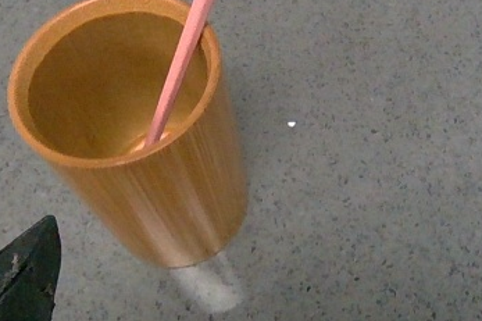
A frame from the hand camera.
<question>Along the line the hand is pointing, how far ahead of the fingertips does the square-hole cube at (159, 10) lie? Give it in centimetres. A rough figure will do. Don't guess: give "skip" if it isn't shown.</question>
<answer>skip</answer>
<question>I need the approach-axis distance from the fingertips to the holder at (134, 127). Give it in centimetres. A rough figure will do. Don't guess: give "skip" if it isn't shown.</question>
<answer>16 centimetres</answer>
